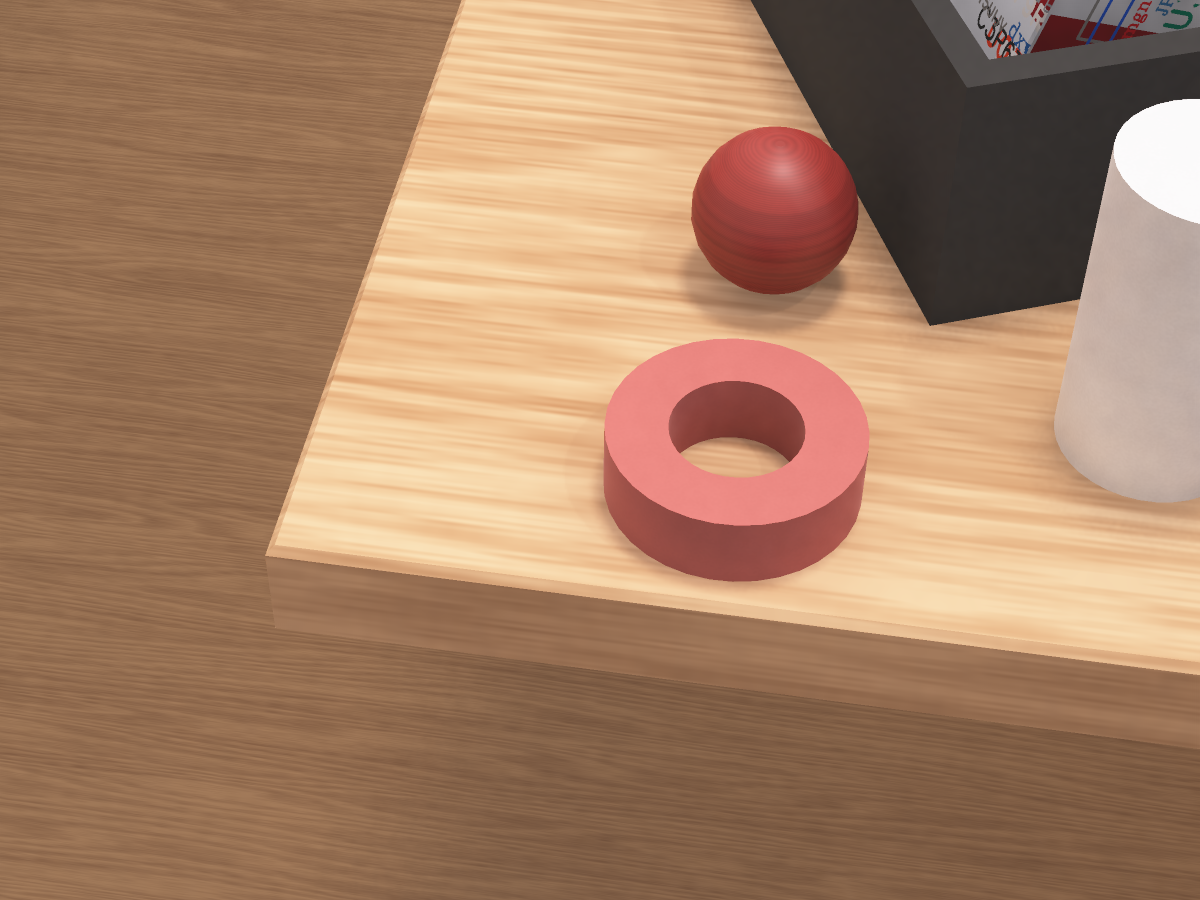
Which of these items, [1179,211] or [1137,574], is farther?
[1137,574]

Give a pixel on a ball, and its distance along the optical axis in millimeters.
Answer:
[774,210], 556 millimeters

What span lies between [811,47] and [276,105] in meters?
1.116

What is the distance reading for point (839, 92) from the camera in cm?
61.5

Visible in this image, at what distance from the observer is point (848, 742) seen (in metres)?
1.282

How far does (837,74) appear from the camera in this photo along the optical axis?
61.4cm

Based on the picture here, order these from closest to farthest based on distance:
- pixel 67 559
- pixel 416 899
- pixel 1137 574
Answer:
1. pixel 1137 574
2. pixel 416 899
3. pixel 67 559

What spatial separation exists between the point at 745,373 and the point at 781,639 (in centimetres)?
6.6

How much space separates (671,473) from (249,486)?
0.935 metres

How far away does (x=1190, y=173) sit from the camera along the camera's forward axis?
0.489 m

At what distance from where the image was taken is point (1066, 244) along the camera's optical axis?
1.873 ft

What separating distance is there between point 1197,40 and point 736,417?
143mm

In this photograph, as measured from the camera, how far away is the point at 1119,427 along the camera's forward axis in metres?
0.524

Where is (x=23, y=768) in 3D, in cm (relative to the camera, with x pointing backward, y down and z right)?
(-126.3, 17.9, -32.3)

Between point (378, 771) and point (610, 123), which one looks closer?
point (610, 123)

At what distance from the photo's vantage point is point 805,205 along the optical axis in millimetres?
557

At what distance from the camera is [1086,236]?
0.571 meters

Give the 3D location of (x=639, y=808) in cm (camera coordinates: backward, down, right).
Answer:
(-124.8, 19.9, 2.2)
